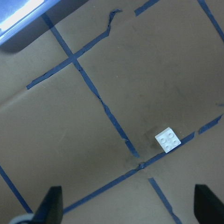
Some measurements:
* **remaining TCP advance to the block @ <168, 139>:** 0.22 m
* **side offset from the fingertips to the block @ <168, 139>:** right 0.09 m
